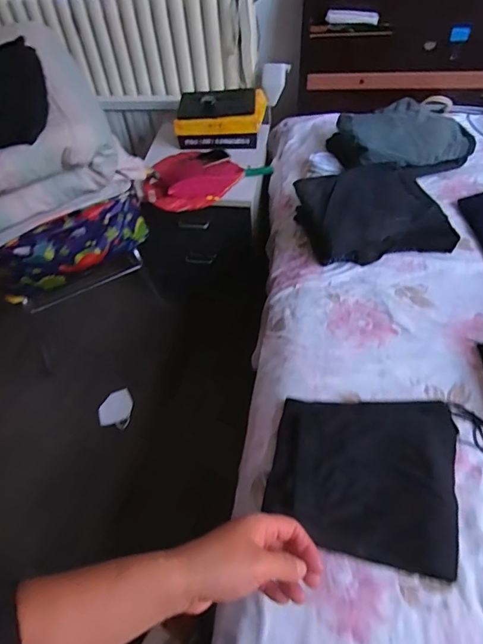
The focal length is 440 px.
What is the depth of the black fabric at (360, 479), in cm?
83.1
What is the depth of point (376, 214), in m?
1.174
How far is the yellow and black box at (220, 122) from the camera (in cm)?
150.8
